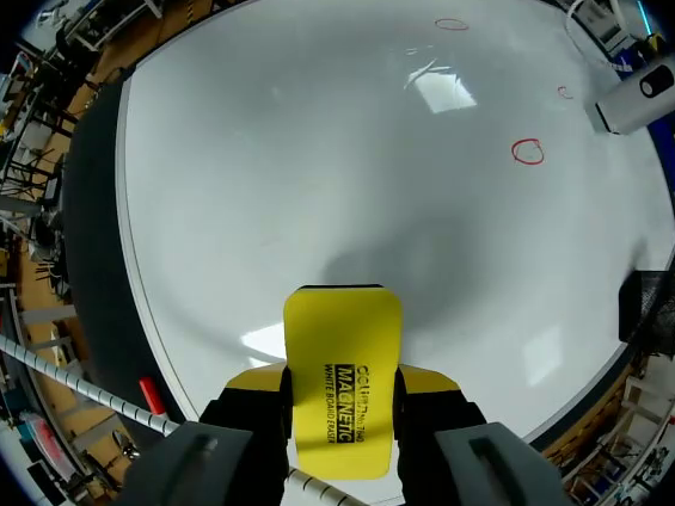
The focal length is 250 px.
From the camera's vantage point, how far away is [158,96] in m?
0.177

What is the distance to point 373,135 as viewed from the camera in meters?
0.162

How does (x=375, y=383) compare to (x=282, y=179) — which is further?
(x=282, y=179)

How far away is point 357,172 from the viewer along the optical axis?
0.161 metres

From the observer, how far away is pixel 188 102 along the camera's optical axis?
0.569 ft

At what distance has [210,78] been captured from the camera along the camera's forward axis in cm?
17.4

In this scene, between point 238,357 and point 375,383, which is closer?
point 375,383

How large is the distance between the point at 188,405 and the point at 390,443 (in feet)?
0.577

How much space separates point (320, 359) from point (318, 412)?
25 millimetres

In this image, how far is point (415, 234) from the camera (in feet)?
0.516

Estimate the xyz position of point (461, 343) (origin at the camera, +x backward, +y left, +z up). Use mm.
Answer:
(-152, -86, -63)

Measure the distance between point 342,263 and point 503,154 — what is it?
0.504 ft

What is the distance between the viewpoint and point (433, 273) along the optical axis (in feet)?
0.510

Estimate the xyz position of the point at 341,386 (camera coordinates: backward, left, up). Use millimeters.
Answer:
(-89, -1, -52)

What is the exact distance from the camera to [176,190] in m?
0.168

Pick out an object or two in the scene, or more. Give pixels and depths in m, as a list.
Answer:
- yellow eraser (343,378): 0.089 m

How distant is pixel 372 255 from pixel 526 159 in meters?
0.157
